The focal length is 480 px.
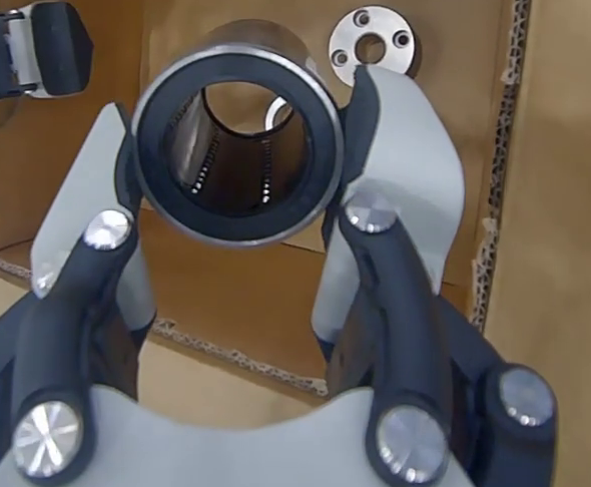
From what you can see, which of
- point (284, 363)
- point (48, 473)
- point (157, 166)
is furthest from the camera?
point (284, 363)

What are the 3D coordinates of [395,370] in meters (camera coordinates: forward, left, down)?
(0.070, -0.013, 0.016)

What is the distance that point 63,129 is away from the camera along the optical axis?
1.104ft

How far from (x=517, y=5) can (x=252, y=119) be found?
23.0 cm

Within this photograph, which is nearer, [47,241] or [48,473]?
[48,473]

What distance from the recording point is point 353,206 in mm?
82

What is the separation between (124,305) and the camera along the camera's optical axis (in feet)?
0.286

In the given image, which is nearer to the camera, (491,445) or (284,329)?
(491,445)

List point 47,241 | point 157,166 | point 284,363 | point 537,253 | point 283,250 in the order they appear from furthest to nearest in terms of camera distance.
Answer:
point 283,250 → point 284,363 → point 537,253 → point 157,166 → point 47,241

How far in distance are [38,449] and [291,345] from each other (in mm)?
196

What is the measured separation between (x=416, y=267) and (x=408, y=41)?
0.848 feet

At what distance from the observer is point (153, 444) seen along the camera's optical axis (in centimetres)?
6.3

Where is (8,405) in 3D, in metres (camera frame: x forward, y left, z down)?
(0.073, 0.042, 0.024)

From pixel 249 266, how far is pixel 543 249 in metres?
0.199

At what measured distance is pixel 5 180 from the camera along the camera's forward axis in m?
0.305

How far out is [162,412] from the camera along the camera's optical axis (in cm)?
25.7

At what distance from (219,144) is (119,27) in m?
0.287

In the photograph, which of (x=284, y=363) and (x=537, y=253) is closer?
(x=537, y=253)

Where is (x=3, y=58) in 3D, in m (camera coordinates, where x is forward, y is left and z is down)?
(0.240, 0.168, -0.100)

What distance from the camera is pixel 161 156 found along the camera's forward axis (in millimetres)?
107

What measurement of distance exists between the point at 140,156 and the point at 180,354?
0.165 meters

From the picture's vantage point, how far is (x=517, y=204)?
17.7cm

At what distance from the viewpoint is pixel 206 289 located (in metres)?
0.297
